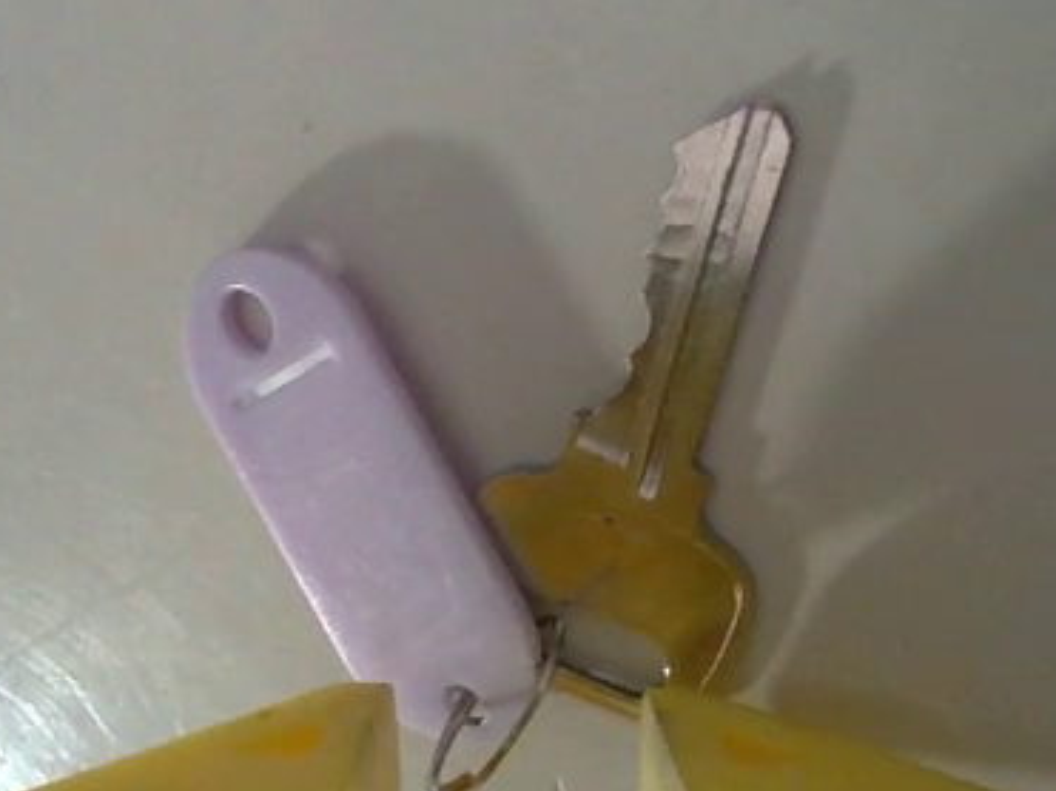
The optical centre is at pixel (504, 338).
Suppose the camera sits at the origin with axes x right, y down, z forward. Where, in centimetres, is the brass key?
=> (1.5, 0.2, 8.6)
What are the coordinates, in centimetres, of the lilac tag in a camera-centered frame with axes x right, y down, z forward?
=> (-1.3, 1.4, 9.8)
